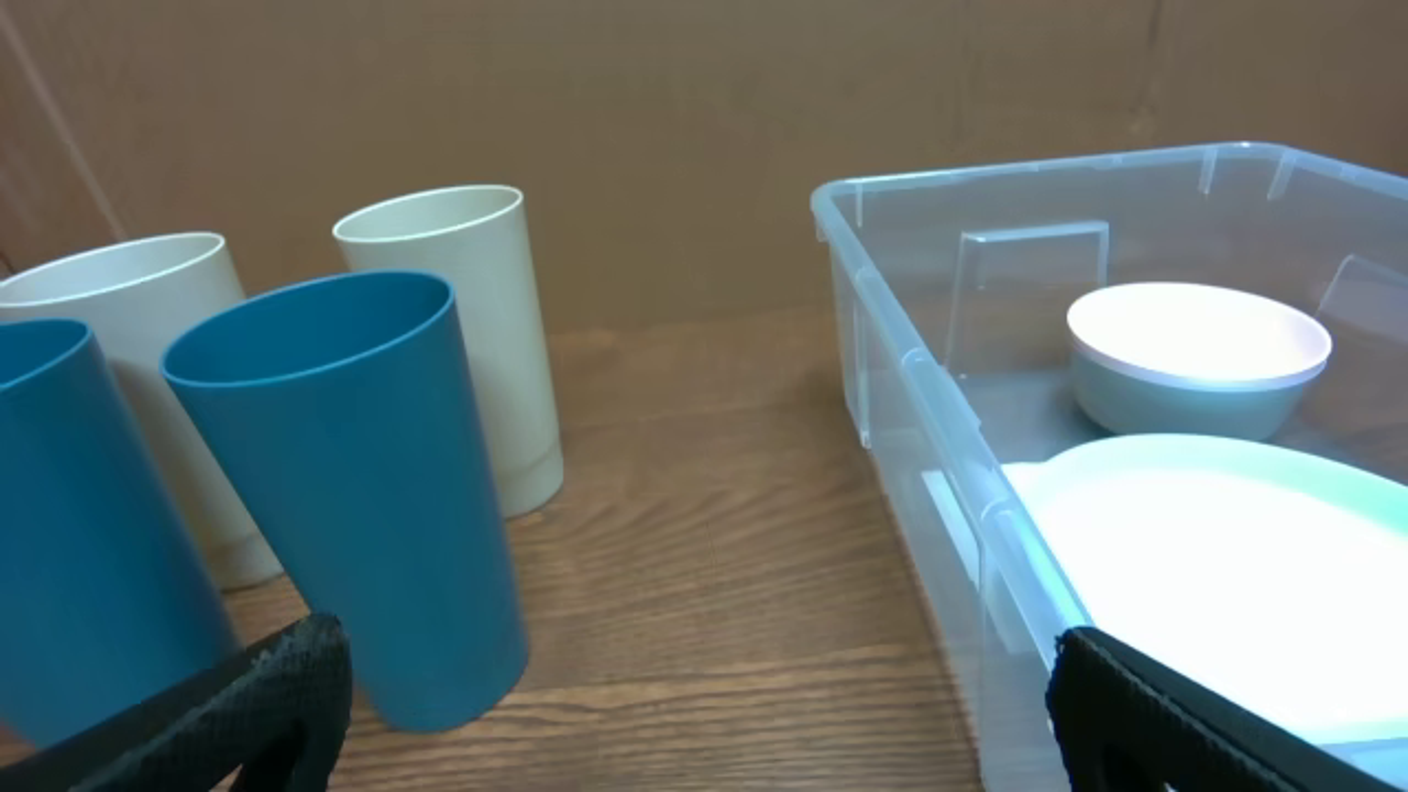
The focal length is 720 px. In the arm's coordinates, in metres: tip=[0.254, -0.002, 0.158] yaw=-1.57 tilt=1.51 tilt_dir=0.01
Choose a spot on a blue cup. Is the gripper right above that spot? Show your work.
Blue cup: pixel (315, 375)
Going straight down, the gripper lands: below the image
Error right in the image ≈ -0.111 m
Error up in the image ≈ 0.109 m
Image right, in the arm's axes = (cos(yaw), sin(yaw)) = (cos(-1.57), sin(-1.57)) = (0.001, -1.000)
Image up, in the arm's axes = (-sin(yaw), cos(yaw)) = (1.000, 0.001)
Move = error right × image right + error up × image up = -0.111 × (0.001, -1.000) + 0.109 × (1.000, 0.001) = (0.109, 0.111) m
Target = tip + move = (0.254, -0.002) + (0.109, 0.111) = (0.363, 0.109) m
Distance to move = √(0.109² + 0.111²) = 0.156 m
Lined up (within 0.02 m)? 0.156 ≥ 0.02, so no
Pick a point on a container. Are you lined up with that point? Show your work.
Container: pixel (971, 245)
Going straight down, the gripper lands: below the image
Error right in the image ≈ 0.154 m
Error up in the image ≈ 0.359 m
Image right, in the arm's axes = (cos(yaw), sin(yaw)) = (cos(-1.57), sin(-1.57)) = (0.001, -1.000)
Image up, in the arm's axes = (-sin(yaw), cos(yaw)) = (1.000, 0.001)
Move = error right × image right + error up × image up = 0.154 × (0.001, -1.000) + 0.359 × (1.000, 0.001) = (0.359, -0.154) m
Target = tip + move = (0.254, -0.002) + (0.359, -0.154) = (0.613, -0.156) m
Distance to move = √(0.359² + (-0.154)²) = 0.391 m
Lined up (within 0.02 m)? 0.391 ≥ 0.02, so no
